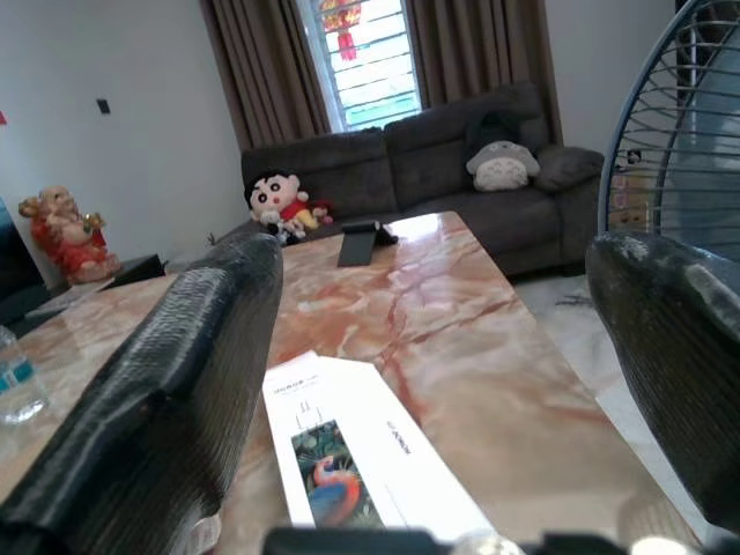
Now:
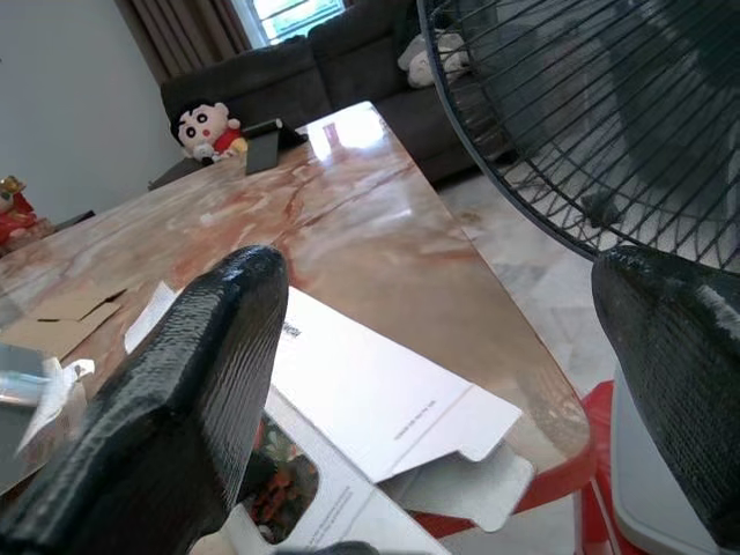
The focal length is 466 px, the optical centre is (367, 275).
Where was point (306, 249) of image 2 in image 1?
[419, 370]
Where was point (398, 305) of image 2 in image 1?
[531, 459]
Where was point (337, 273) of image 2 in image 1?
[458, 405]
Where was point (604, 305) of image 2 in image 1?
on the gripper
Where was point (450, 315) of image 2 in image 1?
[589, 483]
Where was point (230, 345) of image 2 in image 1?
on the gripper
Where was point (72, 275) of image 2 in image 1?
hidden
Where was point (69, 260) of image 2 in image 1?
hidden
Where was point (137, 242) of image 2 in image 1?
hidden
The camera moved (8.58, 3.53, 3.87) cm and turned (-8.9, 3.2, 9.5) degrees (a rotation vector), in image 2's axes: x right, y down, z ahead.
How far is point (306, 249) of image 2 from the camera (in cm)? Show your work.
Match in image 1: (419, 370)
Lens distortion: small
With the camera's turn undone = (419, 370) rotated by (8.9, -3.2, -9.5) degrees = (401, 289)
Disparity in x = 401 − 306 = 95 px
Pixels from centre = 401 − 367 = 34 px
Depth = (focal length × move right − pixels from centre × move ahead) ÷ disparity = (466 × 8.58 − 34 × 3.87) ÷ 95 = (3998.28 − 131.58) ÷ 95 = 3866.7 ÷ 95 = 40.7 cm
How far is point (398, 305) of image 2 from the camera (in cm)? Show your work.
Match in image 1: (531, 459)
Lens distortion: small
With the camera's turn undone = (531, 459) rotated by (8.9, -3.2, -9.5) degrees = (517, 352)
Disparity in x = 517 − 398 = 119 px
Pixels from centre = 517 − 367 = 150 px
Depth = (focal length × move right − pixels from centre × move ahead) ÷ disparity = (466 × 8.58 − 150 × 3.87) ÷ 119 = (3998.28 − 580.5) ÷ 119 = 3417.78 ÷ 119 = 28.7 cm
